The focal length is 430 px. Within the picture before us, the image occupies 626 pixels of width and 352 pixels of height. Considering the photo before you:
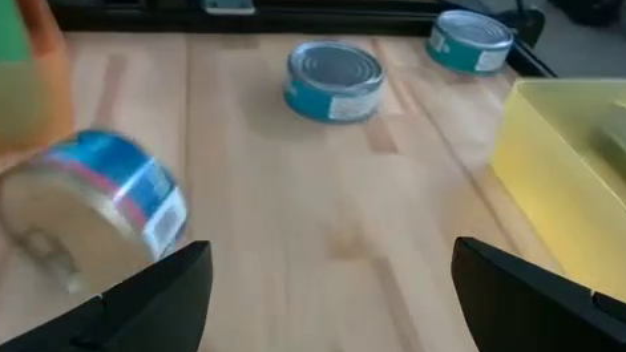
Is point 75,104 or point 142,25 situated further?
point 142,25

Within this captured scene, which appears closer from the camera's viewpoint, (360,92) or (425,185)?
(425,185)

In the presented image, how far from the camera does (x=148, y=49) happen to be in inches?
16.54

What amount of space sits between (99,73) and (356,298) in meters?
0.299

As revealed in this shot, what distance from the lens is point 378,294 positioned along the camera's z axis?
253 mm

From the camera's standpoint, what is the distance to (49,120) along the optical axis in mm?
298

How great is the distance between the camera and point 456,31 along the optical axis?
45.9 centimetres

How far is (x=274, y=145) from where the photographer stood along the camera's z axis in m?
0.338

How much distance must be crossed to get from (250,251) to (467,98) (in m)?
0.276

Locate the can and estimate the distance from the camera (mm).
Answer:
(92, 206), 180 mm

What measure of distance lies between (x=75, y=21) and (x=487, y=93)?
415mm

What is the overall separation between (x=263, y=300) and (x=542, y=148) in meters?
0.206

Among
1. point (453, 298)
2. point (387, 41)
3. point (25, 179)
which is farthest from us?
point (387, 41)

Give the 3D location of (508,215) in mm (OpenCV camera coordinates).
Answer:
(141, 29, 314)

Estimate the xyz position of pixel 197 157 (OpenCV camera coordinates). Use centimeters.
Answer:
(-8.5, -1.4, 31.7)

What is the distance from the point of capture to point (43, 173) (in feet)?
0.586

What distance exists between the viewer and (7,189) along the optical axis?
19.0 centimetres

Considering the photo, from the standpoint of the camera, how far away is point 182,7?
1.453 ft
